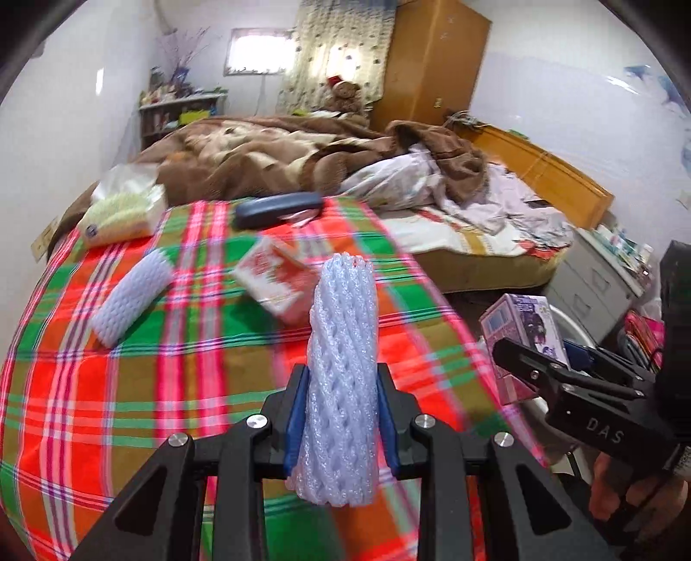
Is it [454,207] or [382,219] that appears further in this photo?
[454,207]

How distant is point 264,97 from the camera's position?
6.107 ft

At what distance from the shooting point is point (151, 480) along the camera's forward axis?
4.5cm

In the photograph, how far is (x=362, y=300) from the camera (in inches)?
4.72

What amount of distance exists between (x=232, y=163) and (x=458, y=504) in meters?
0.643

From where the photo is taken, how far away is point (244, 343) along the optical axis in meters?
0.220

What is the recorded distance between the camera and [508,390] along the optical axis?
14.7 centimetres

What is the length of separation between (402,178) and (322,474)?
754mm

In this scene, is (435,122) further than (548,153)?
Yes

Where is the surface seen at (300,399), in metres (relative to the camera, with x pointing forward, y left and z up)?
(0.093, 0.015, -0.036)

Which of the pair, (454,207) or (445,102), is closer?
(454,207)

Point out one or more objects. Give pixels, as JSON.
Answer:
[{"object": "white foam net sleeve", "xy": [343, 380]}]

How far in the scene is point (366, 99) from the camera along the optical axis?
2045 millimetres

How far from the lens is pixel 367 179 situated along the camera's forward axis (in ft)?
2.068

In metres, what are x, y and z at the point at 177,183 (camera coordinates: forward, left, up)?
(0.428, 0.337, 0.244)

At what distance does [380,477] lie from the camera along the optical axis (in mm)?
161

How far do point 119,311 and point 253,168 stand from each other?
0.453 metres

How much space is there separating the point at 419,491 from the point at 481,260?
2.449 ft
